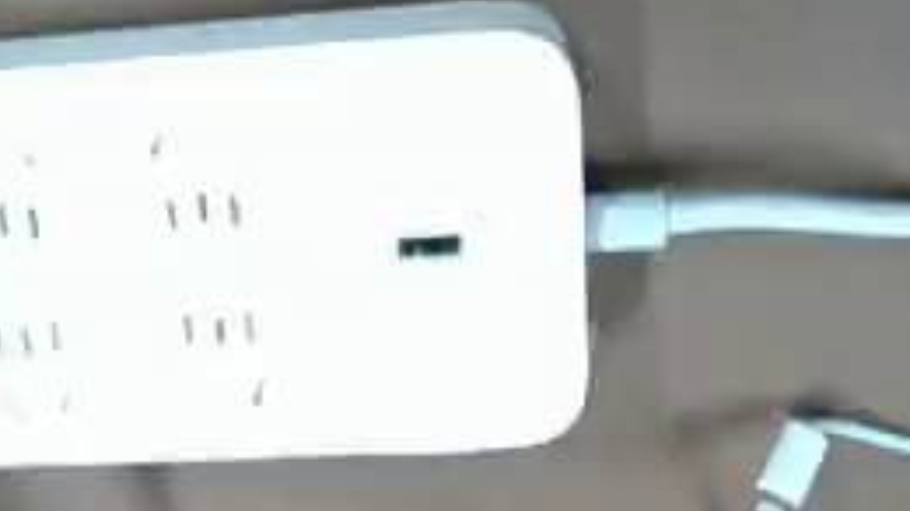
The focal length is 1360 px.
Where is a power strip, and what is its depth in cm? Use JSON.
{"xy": [288, 232], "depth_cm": 26.5}
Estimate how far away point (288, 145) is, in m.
0.26
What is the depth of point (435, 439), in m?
0.28
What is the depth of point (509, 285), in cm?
26.5
